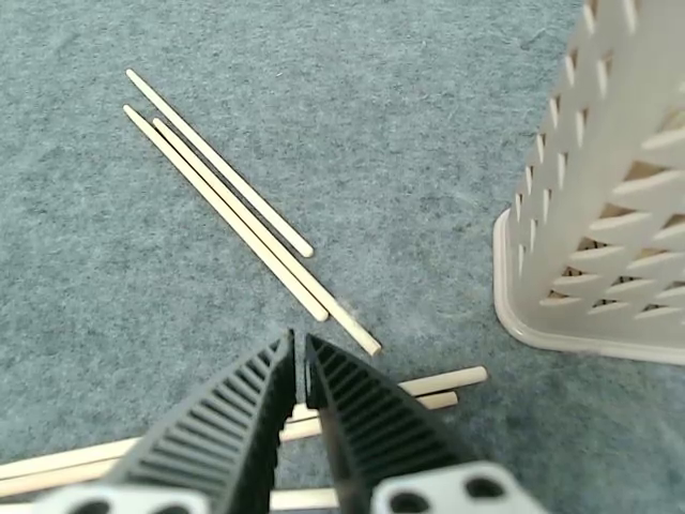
Query: how far past the spot at (x=171, y=469) is the spot at (x=559, y=454), depth-wise
1) 13.5 centimeters
2) 8.5 centimeters
3) 21.5 centimeters
Result: 2
Query: Could you estimate how far the spot at (x=177, y=318) is from the camera?
1) 36.7 centimeters
2) 67.4 centimeters
3) 20.0 centimeters
Result: 3
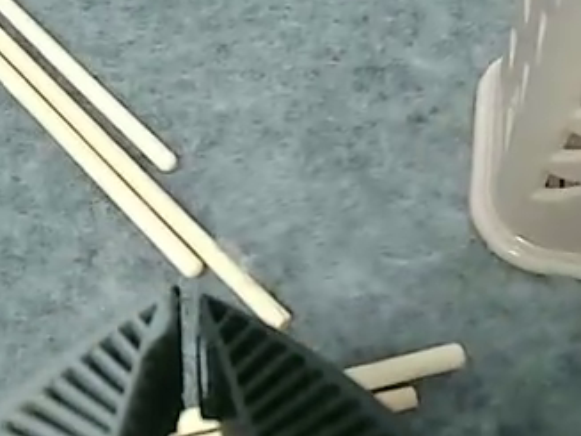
Query: Could you estimate how far the spot at (x=297, y=276) is from the camera?
1) 13.9 centimeters
2) 19.6 centimeters
3) 27.7 centimeters
4) 39.1 centimeters
Result: 2
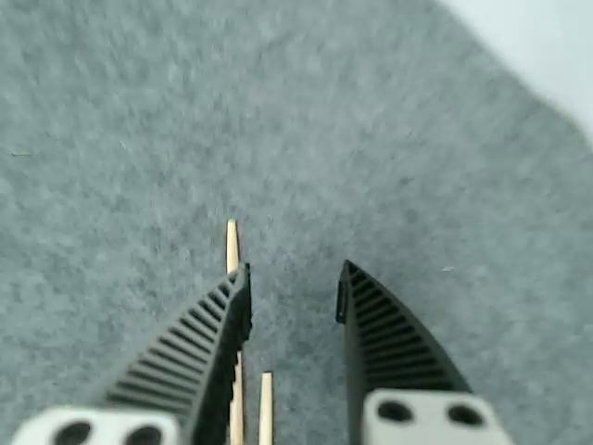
Query: Could you estimate how far the spot at (x=398, y=231) is from the camera?
1) 23.5 centimeters
2) 2.8 centimeters
3) 5.7 centimeters
4) 11.6 centimeters
Result: 1
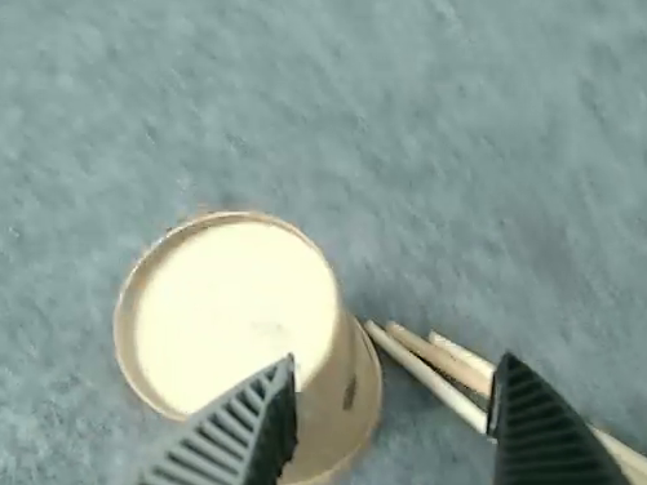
Query: Could you estimate how far the spot at (x=601, y=265) is from the camera?
1) 32.2 centimeters
2) 49.4 centimeters
3) 21.0 centimeters
4) 75.8 centimeters
Result: 3
